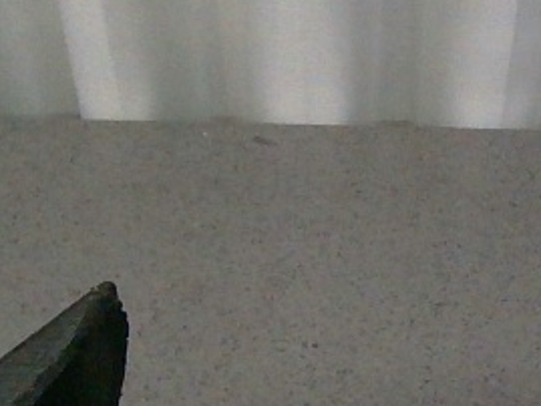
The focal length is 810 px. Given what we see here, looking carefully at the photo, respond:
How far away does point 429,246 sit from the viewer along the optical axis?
50.3 cm

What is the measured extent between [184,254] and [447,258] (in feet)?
0.531

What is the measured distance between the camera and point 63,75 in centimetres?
64.8

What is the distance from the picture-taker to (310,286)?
0.476 meters

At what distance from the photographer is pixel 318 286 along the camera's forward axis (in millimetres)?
476

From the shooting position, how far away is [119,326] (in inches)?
3.99

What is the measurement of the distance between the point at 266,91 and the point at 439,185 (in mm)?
157

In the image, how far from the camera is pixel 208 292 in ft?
1.567

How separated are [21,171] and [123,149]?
71mm

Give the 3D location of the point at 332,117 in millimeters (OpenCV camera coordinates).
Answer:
(49, -67, 626)

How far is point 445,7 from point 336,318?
0.254 metres

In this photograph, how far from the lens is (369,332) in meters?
0.445

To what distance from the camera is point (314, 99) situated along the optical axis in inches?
24.20

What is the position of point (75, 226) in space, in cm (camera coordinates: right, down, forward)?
(-12.2, 1.4, 53.5)

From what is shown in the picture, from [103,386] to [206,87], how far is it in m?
0.559

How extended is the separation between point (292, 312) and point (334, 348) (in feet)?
0.118

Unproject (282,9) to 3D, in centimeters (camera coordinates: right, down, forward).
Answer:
(0.9, -13.8, 56.7)

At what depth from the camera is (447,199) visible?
543 mm
